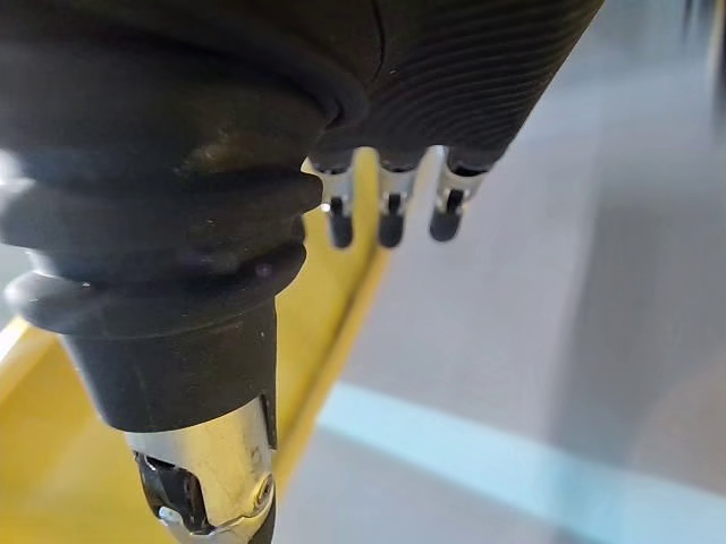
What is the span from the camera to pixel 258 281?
66mm

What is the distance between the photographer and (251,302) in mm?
66

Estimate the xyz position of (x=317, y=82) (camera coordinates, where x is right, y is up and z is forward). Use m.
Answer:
(-0.006, 0.031, 0.051)

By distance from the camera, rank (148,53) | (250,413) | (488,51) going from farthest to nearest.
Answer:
(250,413) > (488,51) > (148,53)

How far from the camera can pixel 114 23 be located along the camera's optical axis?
3.7 centimetres

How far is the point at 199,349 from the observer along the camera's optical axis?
69 millimetres

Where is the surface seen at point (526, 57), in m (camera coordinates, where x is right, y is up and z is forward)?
(0.031, 0.042, 0.063)

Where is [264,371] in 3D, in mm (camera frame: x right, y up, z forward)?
(-21, -20, 82)

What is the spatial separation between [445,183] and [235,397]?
4.54 inches

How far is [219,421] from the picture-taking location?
79mm

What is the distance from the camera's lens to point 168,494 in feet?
0.270

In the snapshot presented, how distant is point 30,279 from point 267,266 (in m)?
0.040

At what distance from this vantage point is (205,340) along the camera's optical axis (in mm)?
69

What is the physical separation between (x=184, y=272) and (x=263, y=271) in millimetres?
14

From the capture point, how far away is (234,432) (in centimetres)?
8.3

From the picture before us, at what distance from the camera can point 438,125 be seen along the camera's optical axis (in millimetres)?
80

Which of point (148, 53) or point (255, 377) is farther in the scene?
point (255, 377)

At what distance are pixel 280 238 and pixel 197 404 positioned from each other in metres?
0.041

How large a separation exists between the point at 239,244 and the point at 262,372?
0.034m

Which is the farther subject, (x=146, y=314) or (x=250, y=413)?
(x=250, y=413)

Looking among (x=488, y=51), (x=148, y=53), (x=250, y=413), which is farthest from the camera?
(x=250, y=413)
